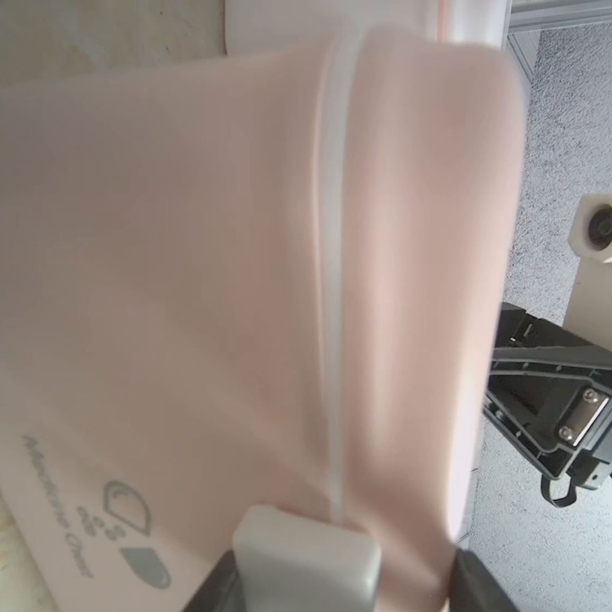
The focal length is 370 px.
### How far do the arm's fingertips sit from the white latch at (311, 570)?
It measures 0.019 metres.

